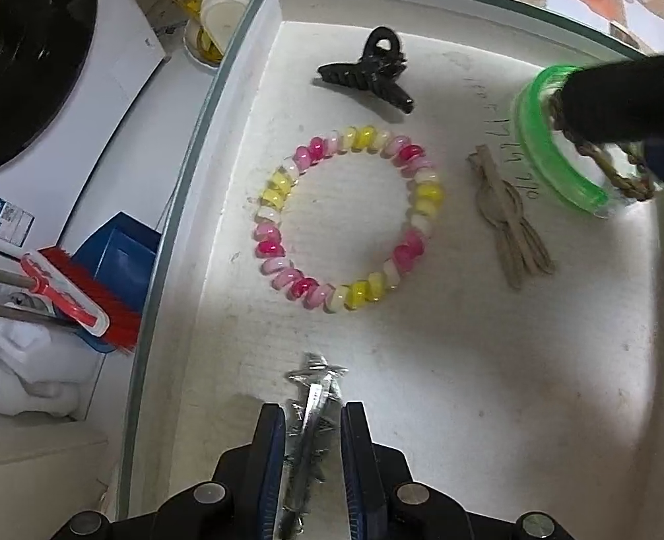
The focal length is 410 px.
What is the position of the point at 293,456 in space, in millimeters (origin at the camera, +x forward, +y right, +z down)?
(129, -13, 64)

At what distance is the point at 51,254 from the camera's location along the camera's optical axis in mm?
660

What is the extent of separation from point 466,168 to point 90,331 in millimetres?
591

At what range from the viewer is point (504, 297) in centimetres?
14.2

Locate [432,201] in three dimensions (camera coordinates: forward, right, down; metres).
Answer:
(0.146, 0.037, -0.025)

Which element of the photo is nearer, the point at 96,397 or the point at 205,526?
the point at 205,526

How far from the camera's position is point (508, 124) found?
0.528 feet

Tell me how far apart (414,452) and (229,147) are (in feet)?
0.441

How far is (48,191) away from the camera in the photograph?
2.174ft

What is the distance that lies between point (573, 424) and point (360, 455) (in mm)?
99

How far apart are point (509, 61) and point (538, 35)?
0.071 ft

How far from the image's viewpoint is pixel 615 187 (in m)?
0.136

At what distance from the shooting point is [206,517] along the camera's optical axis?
6.3 centimetres

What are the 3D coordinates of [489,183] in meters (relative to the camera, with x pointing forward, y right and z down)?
(0.152, 0.063, -0.036)

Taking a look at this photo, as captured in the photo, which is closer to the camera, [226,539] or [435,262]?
[226,539]

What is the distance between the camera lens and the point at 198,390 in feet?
0.458

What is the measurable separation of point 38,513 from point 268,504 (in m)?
0.725

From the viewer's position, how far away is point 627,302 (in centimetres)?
14.1

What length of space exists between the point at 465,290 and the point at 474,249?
16mm

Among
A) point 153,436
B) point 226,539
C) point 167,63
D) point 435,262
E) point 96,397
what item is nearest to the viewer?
point 226,539

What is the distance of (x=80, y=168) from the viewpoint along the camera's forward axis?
73.7cm

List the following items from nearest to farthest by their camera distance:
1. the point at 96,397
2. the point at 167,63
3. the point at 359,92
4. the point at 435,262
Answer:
1. the point at 435,262
2. the point at 359,92
3. the point at 96,397
4. the point at 167,63

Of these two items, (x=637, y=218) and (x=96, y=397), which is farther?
(x=96, y=397)
